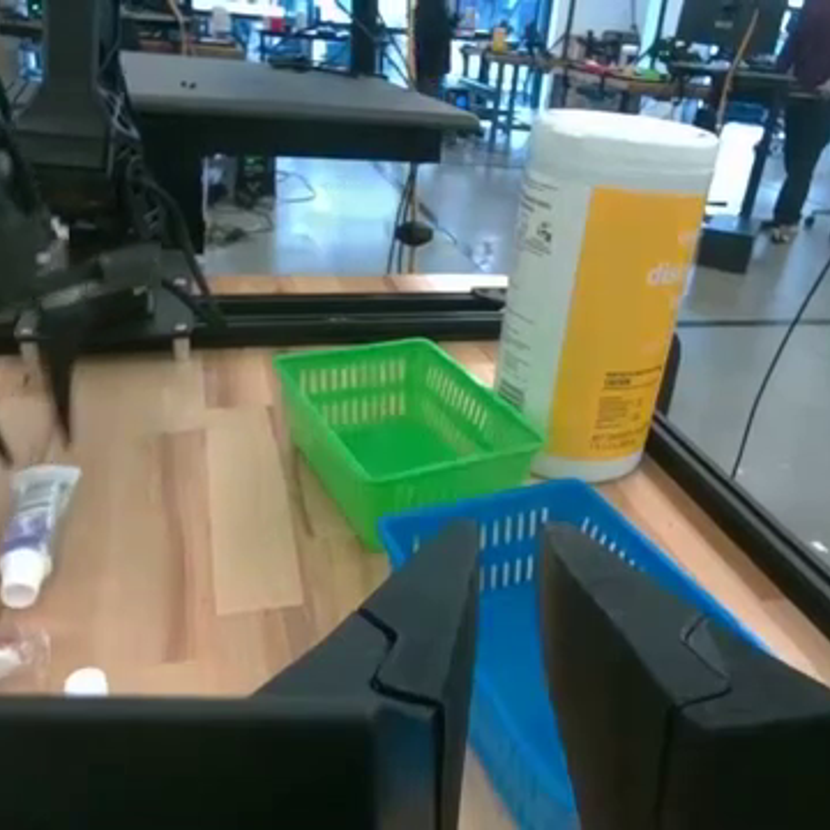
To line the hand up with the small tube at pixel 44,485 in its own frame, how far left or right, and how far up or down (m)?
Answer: 0.229 left, 0.119 down
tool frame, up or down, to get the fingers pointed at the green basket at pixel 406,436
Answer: down
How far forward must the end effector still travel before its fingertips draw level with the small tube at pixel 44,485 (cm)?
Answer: 26.7
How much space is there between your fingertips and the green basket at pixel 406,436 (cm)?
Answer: 40.0
